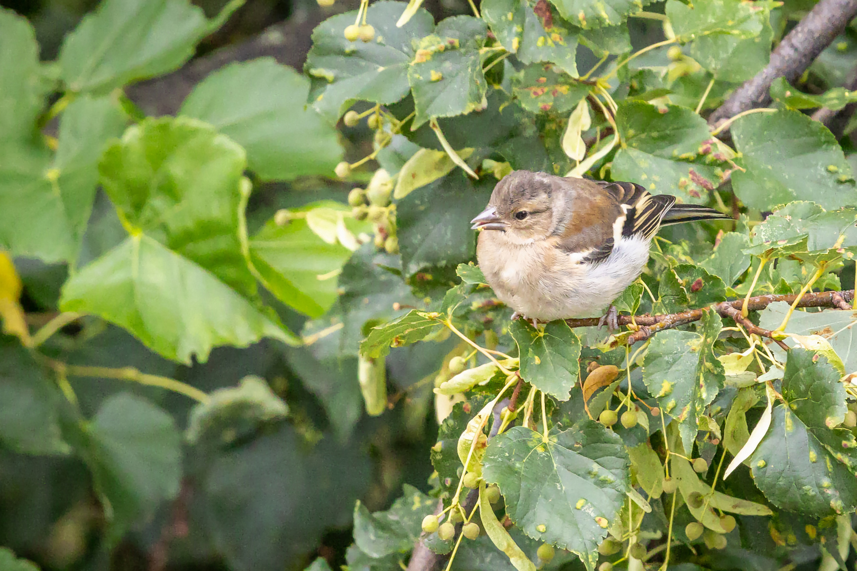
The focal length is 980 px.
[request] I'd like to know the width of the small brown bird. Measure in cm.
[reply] 7.1 centimetres
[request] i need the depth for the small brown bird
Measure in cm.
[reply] 51.4 centimetres
